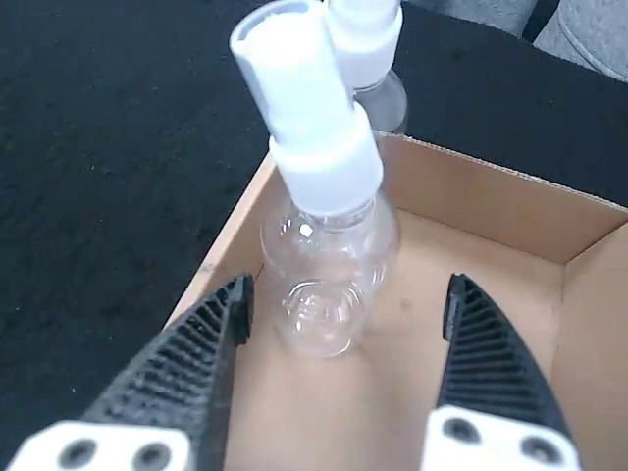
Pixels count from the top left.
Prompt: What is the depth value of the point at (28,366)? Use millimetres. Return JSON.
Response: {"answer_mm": 203}

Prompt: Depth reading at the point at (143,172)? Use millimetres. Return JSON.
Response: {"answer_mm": 254}

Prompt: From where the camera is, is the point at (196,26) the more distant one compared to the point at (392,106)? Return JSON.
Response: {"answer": true}

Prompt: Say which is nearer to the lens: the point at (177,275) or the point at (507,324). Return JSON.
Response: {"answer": "point at (507,324)"}

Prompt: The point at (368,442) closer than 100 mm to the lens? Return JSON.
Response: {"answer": false}

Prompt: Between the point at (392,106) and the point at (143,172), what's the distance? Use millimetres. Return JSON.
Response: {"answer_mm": 158}

